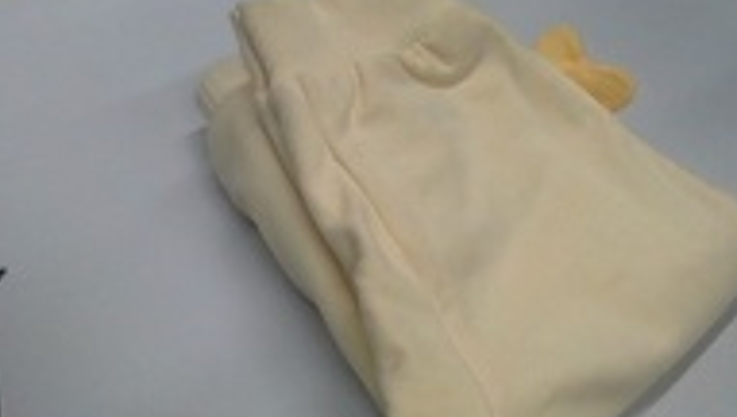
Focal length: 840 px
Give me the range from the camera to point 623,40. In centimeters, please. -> The camera is 45.7 centimeters from point 623,40.
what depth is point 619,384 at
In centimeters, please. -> Its depth is about 27.0 centimeters.
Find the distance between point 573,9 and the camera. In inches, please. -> Looks like 18.6 inches.
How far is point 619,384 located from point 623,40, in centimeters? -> Looks like 24.2 centimeters.
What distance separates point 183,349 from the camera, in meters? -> It's about 0.273 meters away.
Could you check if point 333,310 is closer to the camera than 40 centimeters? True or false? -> True.
